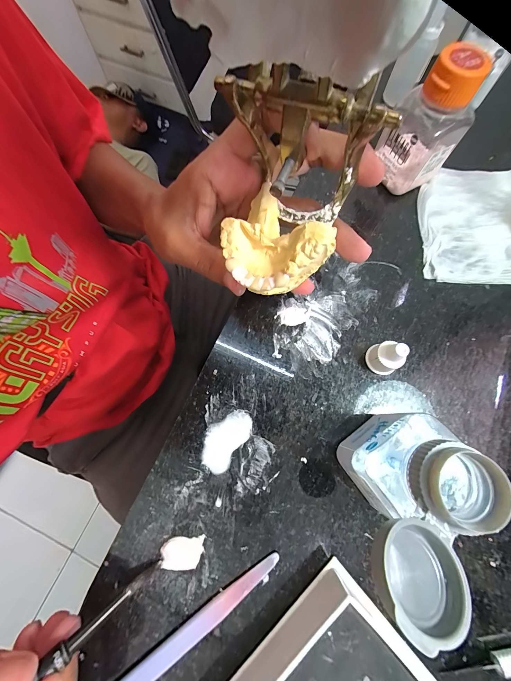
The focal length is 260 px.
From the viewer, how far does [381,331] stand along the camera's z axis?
6.89 inches

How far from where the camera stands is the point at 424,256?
0.192 meters

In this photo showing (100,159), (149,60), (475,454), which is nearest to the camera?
(475,454)

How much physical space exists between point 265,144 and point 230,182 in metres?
0.026

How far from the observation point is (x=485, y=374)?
16.7 cm

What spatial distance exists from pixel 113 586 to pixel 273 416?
0.119m

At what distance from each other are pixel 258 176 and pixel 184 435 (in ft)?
0.528

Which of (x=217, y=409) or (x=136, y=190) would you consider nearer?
(x=217, y=409)

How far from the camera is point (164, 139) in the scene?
1204 millimetres

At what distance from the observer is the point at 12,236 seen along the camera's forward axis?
193mm

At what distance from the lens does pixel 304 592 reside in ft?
0.438

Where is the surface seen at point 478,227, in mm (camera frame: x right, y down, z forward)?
(171, -87, 198)

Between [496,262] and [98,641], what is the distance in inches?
13.18

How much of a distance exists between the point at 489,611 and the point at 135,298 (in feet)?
1.344

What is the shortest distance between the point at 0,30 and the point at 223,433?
298mm

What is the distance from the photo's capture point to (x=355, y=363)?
169 millimetres

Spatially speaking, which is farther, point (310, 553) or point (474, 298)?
point (474, 298)

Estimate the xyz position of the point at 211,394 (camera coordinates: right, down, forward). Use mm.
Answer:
(-28, 34, 163)

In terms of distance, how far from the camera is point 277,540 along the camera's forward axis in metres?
0.141

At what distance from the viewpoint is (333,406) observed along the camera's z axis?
6.35 inches

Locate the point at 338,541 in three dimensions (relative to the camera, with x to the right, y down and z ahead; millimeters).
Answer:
(45, 110, 141)

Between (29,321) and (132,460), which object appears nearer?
(29,321)

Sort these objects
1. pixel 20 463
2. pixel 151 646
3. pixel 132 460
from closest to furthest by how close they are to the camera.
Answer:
pixel 151 646, pixel 132 460, pixel 20 463
